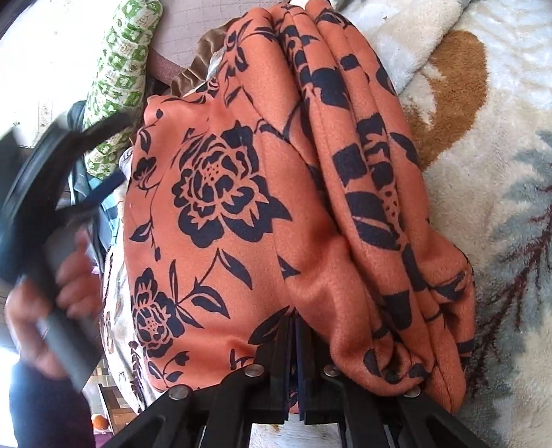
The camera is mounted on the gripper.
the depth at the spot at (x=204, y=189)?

Somewhere near 0.145 m.

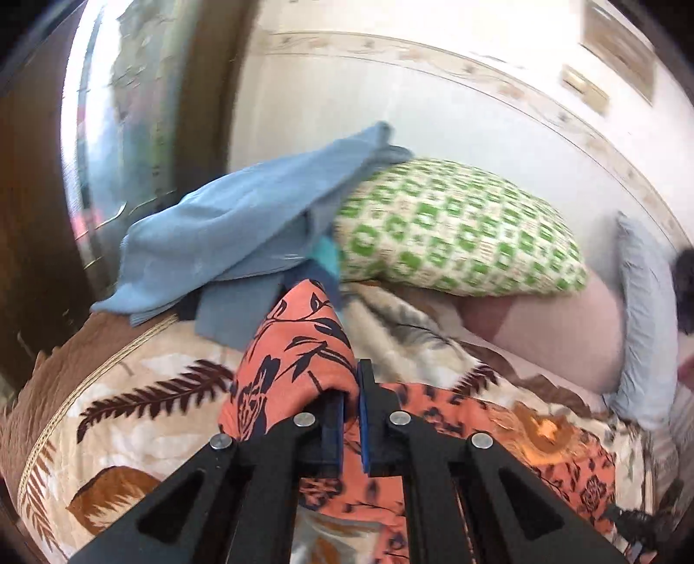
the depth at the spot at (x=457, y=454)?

Somewhere near 0.061 m.

